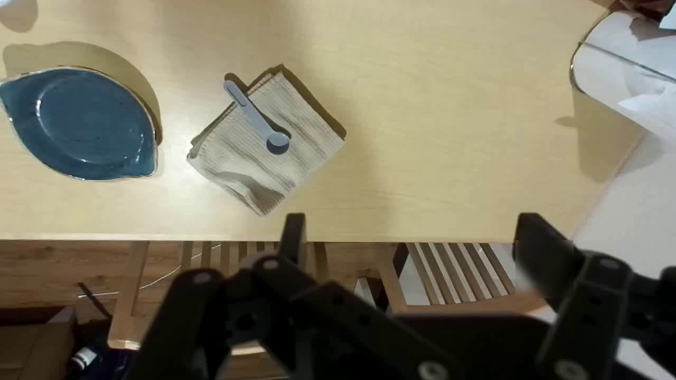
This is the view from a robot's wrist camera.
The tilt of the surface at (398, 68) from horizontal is 0°.
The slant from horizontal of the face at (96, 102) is 2°.
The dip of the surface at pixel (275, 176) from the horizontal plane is 3°.
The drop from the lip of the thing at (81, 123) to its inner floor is 24 millimeters.
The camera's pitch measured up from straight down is 38°.
